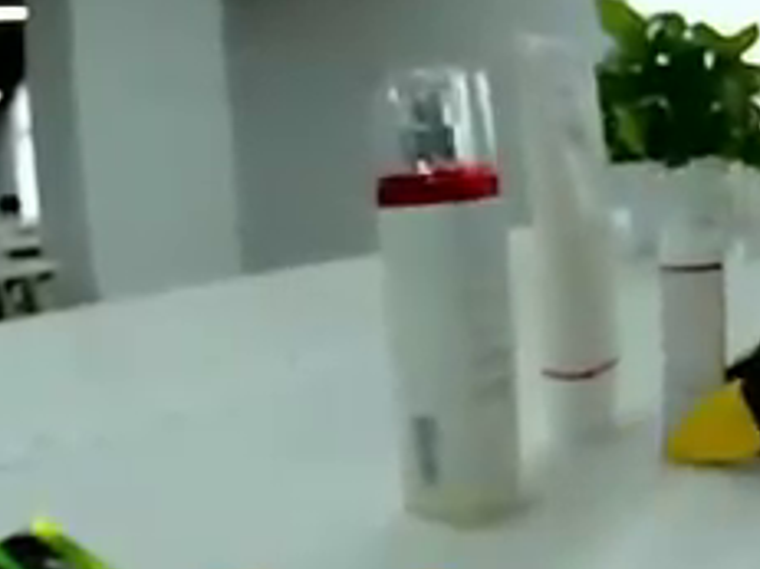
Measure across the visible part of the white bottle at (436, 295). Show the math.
Physical size ≈ 4.3 cm
Edges: (386, 299), (507, 291)
Apparent size = √((507 - 386)² + (299 - 291)²) = 121 px
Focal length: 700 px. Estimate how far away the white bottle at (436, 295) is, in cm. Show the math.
Distance = focal length × physical size / apparent size = 700 × 4.3 / 121 = 24.9 cm
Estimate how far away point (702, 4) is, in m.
2.028
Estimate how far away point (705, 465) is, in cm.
25.1
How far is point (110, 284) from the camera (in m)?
2.636
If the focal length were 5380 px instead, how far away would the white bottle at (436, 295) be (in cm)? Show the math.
Distance = focal length × physical size / apparent size = 5380 × 4.3 / 121 = 191.2 cm
